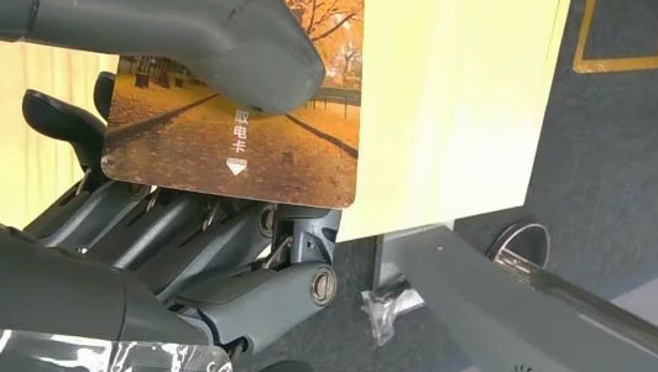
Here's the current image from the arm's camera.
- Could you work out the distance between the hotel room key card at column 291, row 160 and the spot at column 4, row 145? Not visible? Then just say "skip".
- 19.4 centimeters.
